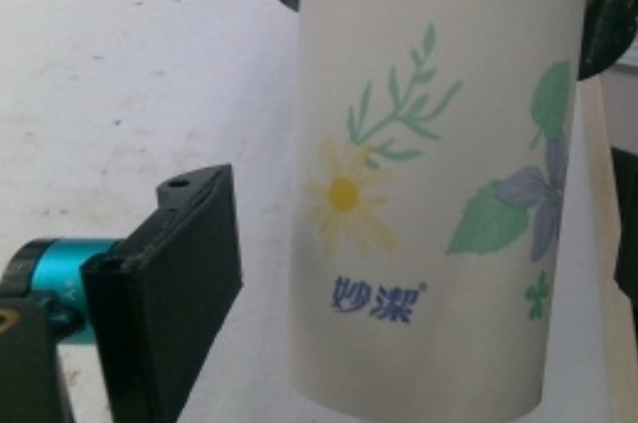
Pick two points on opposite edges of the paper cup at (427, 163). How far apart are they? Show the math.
True span ~ 4.5 cm
Edges: (296, 163), (567, 163)
Span in the image = 567 - 296 = 271 px
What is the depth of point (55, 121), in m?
0.227
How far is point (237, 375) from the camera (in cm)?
16.9
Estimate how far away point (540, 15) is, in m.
0.084
